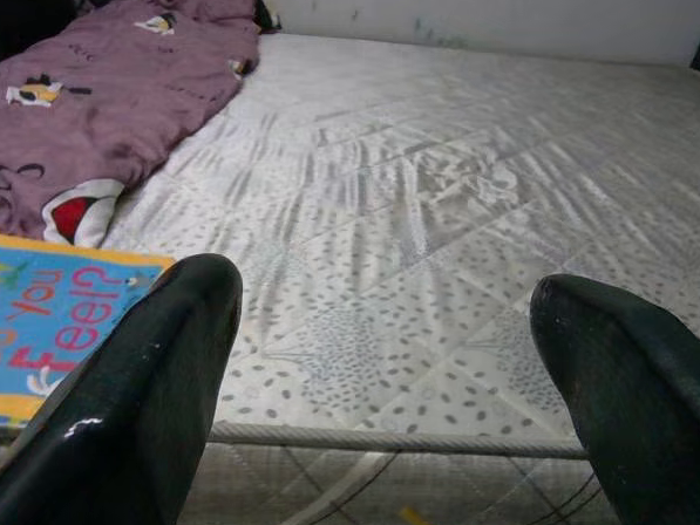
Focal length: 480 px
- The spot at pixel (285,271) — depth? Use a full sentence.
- As far as I can tell, the spot at pixel (285,271) is 44.9 cm from the camera.
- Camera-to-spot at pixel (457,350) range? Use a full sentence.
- The camera is separated from the spot at pixel (457,350) by 37.7 cm.
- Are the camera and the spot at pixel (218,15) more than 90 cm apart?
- Yes
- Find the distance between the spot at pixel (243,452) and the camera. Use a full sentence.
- The camera's distance to the spot at pixel (243,452) comes out to 30.3 cm.
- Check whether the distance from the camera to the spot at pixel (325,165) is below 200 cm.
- Yes
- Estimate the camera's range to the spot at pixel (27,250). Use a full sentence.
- The camera's distance to the spot at pixel (27,250) comes out to 40.1 cm.
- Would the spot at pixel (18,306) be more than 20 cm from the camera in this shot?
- Yes
